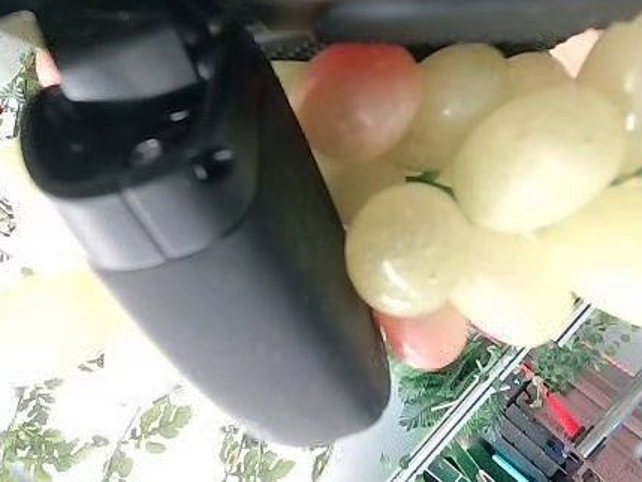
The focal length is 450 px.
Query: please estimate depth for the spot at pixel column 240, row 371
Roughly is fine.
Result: around 75 mm
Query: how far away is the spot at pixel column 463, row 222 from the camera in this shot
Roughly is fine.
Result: around 84 mm
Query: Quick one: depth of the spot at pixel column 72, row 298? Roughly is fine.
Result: around 85 mm
